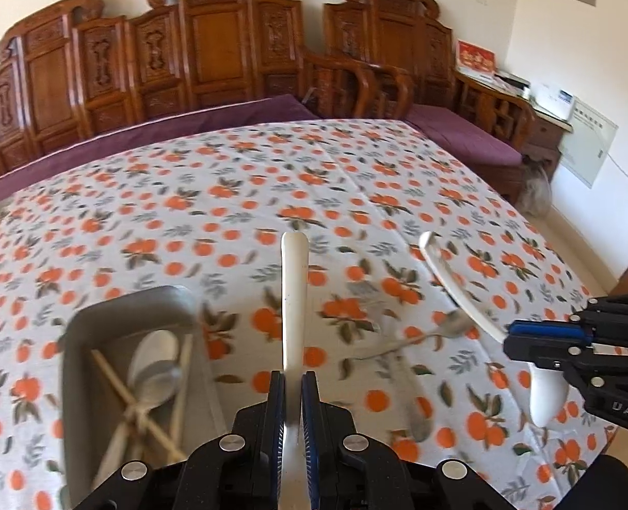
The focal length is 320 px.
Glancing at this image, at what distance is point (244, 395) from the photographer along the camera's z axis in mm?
236

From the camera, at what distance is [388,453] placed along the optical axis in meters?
0.07

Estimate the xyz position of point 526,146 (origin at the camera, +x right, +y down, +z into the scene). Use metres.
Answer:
(1.028, -0.567, 1.235)

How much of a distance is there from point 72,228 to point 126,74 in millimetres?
952

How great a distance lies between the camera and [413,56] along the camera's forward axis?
1287 millimetres

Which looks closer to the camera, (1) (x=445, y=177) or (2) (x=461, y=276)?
(2) (x=461, y=276)

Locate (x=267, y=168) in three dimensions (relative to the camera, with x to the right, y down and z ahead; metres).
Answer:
(-0.076, -0.146, 0.514)

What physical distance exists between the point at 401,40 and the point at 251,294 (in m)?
1.50

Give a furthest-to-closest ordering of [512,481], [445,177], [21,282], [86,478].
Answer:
[445,177]
[21,282]
[512,481]
[86,478]

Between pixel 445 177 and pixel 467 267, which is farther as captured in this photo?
pixel 445 177

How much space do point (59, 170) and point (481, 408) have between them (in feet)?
3.98

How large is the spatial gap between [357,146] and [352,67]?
36.7 cm

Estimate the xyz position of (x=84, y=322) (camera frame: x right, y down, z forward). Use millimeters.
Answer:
(-200, 51, 220)

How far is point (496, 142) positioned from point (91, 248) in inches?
53.99

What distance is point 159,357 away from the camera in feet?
0.77

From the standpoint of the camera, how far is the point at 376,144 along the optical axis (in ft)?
2.07

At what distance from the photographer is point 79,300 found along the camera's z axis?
0.29 metres

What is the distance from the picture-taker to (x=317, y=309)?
0.31 m

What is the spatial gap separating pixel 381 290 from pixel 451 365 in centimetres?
10.8

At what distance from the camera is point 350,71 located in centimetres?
83.3

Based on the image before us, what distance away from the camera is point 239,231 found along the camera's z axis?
386 mm

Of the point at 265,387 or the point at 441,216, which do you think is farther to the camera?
the point at 441,216

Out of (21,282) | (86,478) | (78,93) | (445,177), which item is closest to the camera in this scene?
(86,478)
